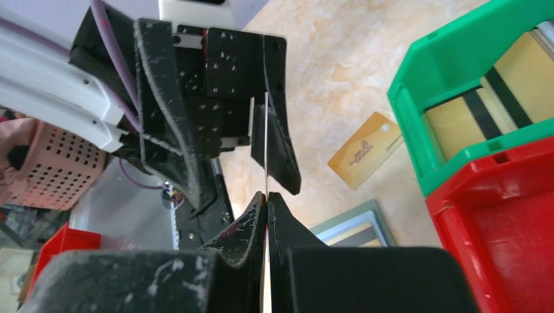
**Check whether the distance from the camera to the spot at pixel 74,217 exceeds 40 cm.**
Yes

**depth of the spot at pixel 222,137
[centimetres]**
23.8

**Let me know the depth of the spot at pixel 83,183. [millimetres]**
802

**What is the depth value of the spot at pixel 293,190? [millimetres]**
188

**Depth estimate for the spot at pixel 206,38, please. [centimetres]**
20.5

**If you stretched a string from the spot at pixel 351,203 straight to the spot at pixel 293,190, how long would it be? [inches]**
5.7

